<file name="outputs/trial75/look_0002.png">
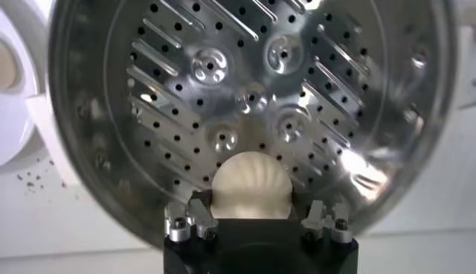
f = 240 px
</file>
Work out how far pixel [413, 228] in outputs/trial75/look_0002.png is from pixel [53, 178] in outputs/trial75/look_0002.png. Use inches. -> Close to 27.3 inches.
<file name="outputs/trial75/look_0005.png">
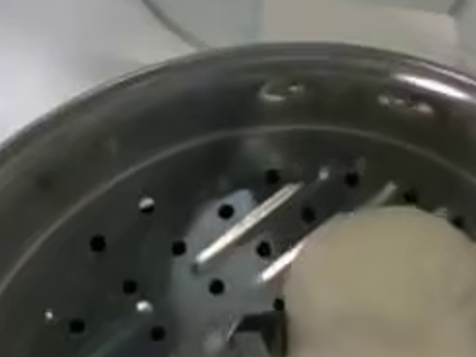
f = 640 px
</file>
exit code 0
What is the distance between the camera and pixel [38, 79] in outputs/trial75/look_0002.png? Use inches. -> Somewhere near 13.4 inches.
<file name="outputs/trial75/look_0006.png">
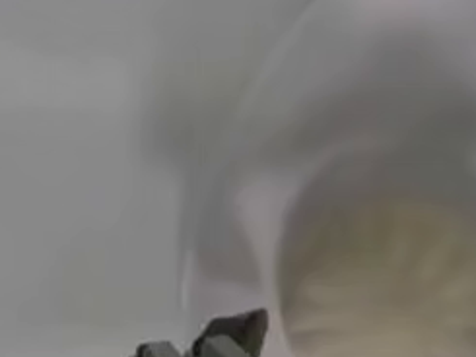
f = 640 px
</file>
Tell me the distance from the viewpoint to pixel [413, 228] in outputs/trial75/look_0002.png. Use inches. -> Roughly 20.1 inches from the viewpoint.
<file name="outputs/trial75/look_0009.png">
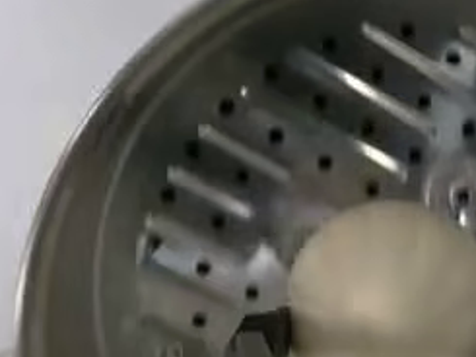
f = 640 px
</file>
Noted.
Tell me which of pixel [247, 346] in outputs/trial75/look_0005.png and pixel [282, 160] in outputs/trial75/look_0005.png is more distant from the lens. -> My answer is pixel [282, 160] in outputs/trial75/look_0005.png.
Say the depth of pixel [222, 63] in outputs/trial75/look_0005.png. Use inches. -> Pixel [222, 63] in outputs/trial75/look_0005.png sits about 10.5 inches away.
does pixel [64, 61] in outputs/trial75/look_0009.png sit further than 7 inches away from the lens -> Yep.
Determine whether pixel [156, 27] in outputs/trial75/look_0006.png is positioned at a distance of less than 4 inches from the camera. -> Nope.
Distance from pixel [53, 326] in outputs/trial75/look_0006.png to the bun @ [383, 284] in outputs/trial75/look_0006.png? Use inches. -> Around 5.2 inches, point to point.
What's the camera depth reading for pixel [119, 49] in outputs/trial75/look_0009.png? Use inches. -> That's 16.5 inches.
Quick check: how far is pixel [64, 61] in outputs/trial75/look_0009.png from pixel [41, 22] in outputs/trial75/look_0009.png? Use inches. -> It's about 1.1 inches.
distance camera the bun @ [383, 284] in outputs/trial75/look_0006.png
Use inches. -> 9.6 inches, roughly.
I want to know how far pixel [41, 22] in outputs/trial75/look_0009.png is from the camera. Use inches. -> Its depth is about 16.6 inches.
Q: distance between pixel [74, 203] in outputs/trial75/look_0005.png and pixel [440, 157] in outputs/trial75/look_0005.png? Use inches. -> Straight line: 6.0 inches.
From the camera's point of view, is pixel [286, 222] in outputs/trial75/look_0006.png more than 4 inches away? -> Yep.
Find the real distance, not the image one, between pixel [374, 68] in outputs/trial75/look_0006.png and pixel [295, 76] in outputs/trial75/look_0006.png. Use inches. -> Somewhere around 1.2 inches.
